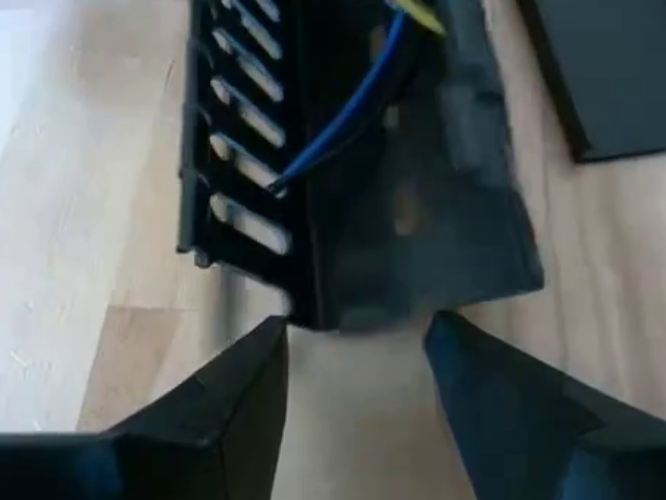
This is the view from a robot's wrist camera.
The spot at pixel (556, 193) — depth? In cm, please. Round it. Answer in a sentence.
The distance from the camera to the spot at pixel (556, 193) is 13 cm.
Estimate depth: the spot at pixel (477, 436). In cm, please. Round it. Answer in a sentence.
In this image, the depth of the spot at pixel (477, 436) is roughly 8 cm.
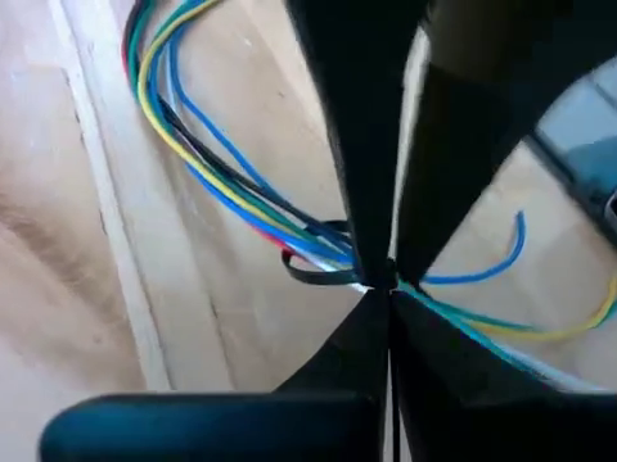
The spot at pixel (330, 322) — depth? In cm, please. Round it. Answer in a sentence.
The distance from the camera to the spot at pixel (330, 322) is 15 cm.
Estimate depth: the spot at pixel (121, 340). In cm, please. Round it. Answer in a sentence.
In this image, the depth of the spot at pixel (121, 340) is roughly 13 cm.
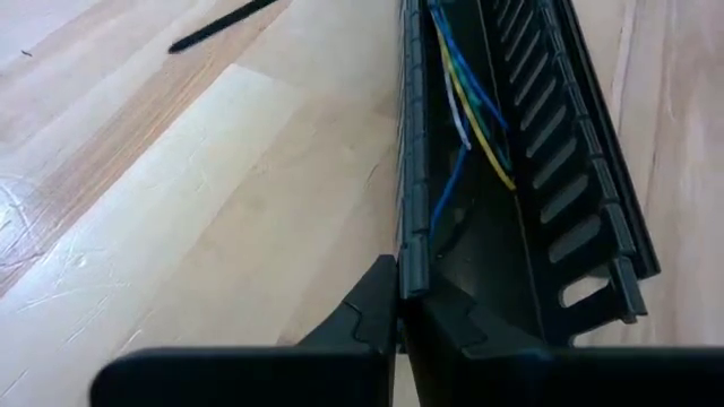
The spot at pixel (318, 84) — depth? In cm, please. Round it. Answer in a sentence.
The distance from the camera to the spot at pixel (318, 84) is 20 cm.
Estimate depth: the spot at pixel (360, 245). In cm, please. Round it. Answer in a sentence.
In this image, the depth of the spot at pixel (360, 245) is roughly 15 cm.
